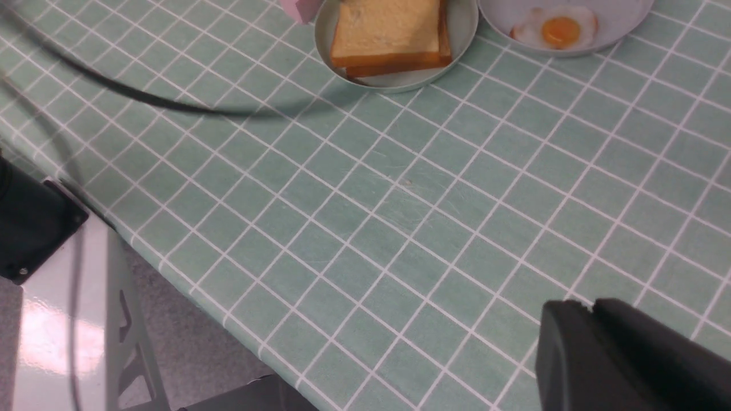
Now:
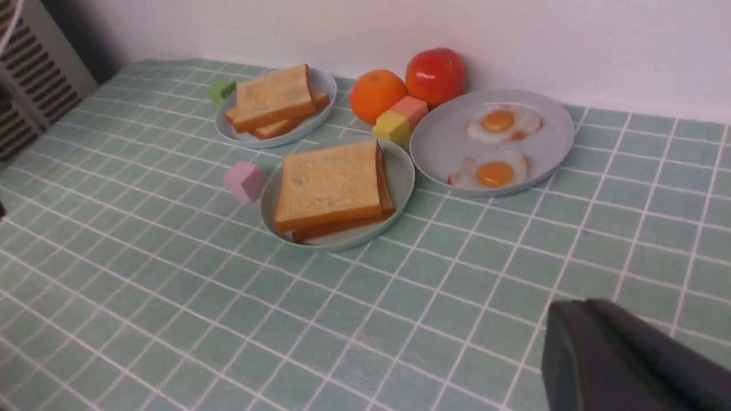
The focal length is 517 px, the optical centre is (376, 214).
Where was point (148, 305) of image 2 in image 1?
[205, 121]
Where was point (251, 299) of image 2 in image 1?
[304, 129]
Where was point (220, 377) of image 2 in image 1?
[277, 197]
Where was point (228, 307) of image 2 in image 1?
[282, 134]
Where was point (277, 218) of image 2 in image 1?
[334, 53]
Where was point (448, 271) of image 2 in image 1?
[494, 130]
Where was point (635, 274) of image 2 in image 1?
[671, 161]
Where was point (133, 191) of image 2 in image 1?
out of view
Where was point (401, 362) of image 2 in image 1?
[438, 209]
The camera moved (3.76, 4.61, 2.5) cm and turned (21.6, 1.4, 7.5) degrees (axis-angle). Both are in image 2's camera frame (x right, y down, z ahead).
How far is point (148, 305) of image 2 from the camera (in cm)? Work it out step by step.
In image 1: (205, 121)
Lens distortion: small
With the camera's turn undone = (205, 121) rotated by (-21.6, -1.4, -7.5) degrees = (191, 343)
Shift in x = 191 - 148 = 43 px
Pixels from centre = 191 - 376 = -185 px
Depth = (focal length * move right - pixels from centre * move ahead) / shift = (517 * 3.76 - (-185) * 2.5) / 43 = (1943.92 - (-462.5)) / 43 = 2406.42 / 43 = 56.0 cm
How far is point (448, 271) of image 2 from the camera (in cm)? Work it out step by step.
In image 1: (494, 130)
Lens distortion: small
With the camera's turn undone = (494, 130) rotated by (-21.6, -1.4, -7.5) degrees = (482, 313)
Shift in y = 313 - 271 = 42 px
Pixels from centre = 313 - 214 = 99 px
Depth = (focal length * move down - pixels from centre * move ahead) / shift = (517 * 4.61 - 99 * 2.5) / 42 = (2383.37 - 247.5) / 42 = 2135.87 / 42 = 50.9 cm
